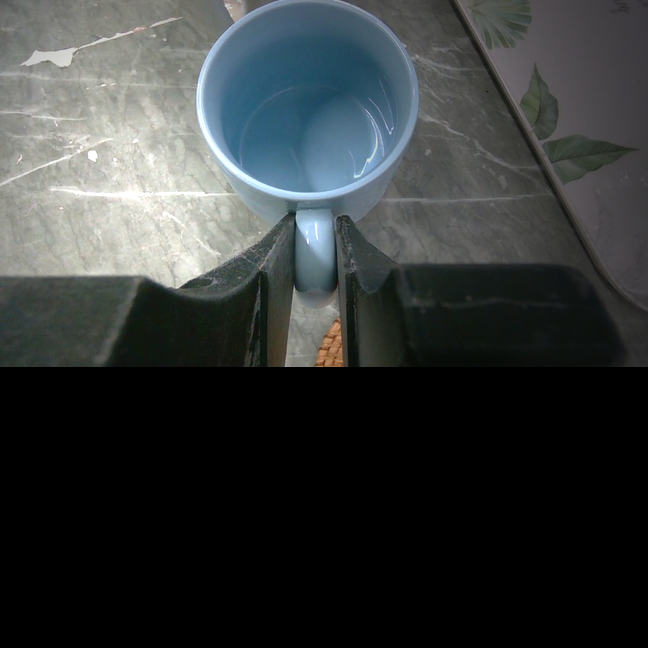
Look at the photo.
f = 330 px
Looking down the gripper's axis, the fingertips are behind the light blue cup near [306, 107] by 7 centimeters.
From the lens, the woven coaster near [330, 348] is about 19 centimeters away.
